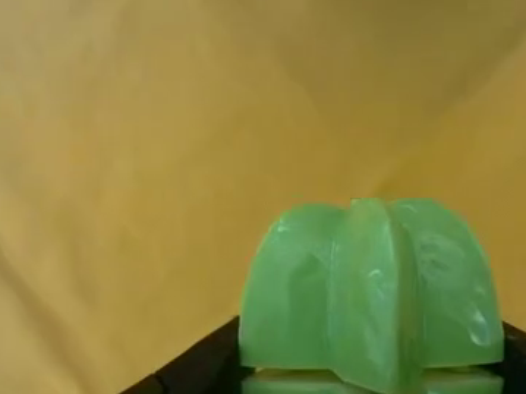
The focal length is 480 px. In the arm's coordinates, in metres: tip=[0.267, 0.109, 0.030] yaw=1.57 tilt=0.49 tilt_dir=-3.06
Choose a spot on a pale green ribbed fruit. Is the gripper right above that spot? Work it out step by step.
Pale green ribbed fruit: at (369, 331)
Spot straight below the gripper: (351, 337)
Error right in the picture ≈ 0.002 m
Error up in the picture ≈ 0.002 m
Picture right, in the arm's axes = (cos(yaw), sin(yaw)) = (cos(1.57), sin(1.57)) = (0.001, 1.000)
Picture up, in the arm's axes = (-sin(yaw), cos(yaw)) = (-1.000, 0.001)
Move = error right × picture right + error up × picture up = 0.002 × (0.001, 1.000) + 0.002 × (-1.000, 0.001) = (-0.002, 0.002) m
Goal = tip + move = (0.267, 0.109) + (-0.002, 0.002) = (0.265, 0.111) m
Distance to move = √((-0.002)² + 0.002²) = 0.003 m
Lined up (within 0.02 m)? 0.003 < 0.02, so yes
